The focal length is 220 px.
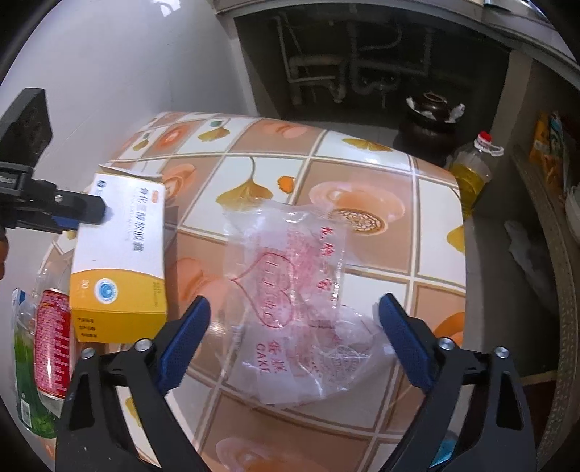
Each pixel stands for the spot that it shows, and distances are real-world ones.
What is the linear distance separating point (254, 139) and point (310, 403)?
0.256m

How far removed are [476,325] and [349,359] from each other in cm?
67.5

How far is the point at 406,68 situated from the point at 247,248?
3.689 ft

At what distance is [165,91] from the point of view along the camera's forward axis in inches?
18.42

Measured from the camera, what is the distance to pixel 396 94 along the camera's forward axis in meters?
0.886

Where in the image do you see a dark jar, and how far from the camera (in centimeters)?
(428, 123), 66.3 centimeters

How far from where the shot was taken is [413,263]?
0.138 m

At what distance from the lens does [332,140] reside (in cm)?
22.1

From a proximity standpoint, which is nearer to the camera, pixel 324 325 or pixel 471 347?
pixel 324 325

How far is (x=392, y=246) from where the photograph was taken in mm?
147

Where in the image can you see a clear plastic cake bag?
[301, 291]

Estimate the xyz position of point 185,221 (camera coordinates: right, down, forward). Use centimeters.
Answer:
(-10.1, -1.5, 18.6)

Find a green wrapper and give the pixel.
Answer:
(27,381)

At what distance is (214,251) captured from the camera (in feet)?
0.537

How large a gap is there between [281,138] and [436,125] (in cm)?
76.8

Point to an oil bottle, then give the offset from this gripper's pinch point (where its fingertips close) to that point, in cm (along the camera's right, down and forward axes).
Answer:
(471,174), offset (57.3, -24.4, 41.3)

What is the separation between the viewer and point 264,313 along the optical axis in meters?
0.134

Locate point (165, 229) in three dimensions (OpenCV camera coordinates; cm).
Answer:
(-12.4, -0.9, 18.4)

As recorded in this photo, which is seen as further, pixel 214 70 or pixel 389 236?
pixel 214 70

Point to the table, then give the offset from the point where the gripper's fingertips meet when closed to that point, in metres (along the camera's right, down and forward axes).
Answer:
[363,174], offset (0.058, -0.093, 0.058)

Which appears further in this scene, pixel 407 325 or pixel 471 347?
pixel 471 347

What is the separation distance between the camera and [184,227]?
182mm
